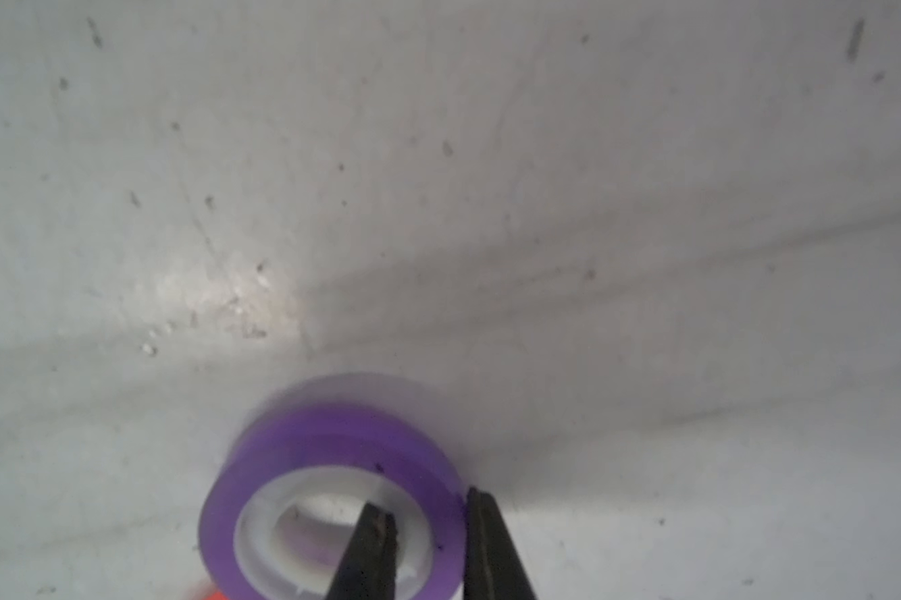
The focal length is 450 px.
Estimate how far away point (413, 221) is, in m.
0.075
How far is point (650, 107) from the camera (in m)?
0.069
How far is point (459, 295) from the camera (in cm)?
8.0
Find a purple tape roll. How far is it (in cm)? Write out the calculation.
Location: (327, 457)
Edges: (200, 521), (463, 515)
Apparent size = sqrt((463 - 200)**2 + (521 - 515)**2) = 263 px
True size ~ 5.3 cm
Distance from the camera = focal length * true size / apparent size = 450 * 5.3 / 263 = 9.1 cm
